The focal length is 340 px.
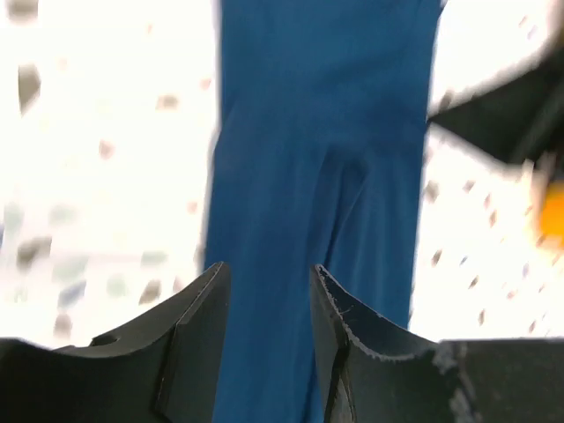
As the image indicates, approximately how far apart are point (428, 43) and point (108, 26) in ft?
0.94

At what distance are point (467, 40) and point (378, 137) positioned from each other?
6.99 inches

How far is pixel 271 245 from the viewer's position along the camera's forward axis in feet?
0.88

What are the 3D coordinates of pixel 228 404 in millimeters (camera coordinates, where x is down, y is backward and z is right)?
(144, -259, -45)

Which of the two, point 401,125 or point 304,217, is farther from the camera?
point 401,125

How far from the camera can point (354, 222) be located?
0.999ft

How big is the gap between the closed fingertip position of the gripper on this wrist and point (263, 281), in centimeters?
12.3

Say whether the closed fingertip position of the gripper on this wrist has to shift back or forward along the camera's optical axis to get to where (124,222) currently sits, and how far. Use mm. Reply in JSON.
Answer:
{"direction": "forward", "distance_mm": 76}

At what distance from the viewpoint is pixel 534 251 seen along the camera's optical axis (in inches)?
17.74

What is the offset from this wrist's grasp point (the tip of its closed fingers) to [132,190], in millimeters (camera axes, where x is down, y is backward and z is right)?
(-40, -77, -94)

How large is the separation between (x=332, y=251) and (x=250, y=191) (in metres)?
0.09

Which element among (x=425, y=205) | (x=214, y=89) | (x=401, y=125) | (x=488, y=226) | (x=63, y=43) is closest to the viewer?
(x=63, y=43)

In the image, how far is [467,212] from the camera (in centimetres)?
38.3

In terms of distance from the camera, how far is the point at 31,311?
0.665ft

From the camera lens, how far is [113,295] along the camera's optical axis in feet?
0.73

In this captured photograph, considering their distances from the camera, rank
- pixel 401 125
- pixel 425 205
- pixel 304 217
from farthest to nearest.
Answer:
pixel 425 205 → pixel 401 125 → pixel 304 217

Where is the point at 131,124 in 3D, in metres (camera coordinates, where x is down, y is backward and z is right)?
(-0.059, -0.223, -0.102)

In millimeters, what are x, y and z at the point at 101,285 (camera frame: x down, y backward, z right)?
(46, -219, -120)

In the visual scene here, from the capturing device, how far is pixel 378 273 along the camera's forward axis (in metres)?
0.32

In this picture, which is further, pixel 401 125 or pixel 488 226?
pixel 488 226

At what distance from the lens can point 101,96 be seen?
215mm

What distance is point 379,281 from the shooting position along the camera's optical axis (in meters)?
0.32

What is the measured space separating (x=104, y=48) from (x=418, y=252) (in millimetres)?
317

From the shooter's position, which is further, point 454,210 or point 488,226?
point 488,226

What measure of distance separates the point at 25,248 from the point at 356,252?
0.791 feet

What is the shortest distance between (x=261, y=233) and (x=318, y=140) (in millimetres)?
89

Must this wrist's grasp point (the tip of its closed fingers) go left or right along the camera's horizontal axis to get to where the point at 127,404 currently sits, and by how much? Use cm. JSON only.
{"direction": "left", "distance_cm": 1.8}
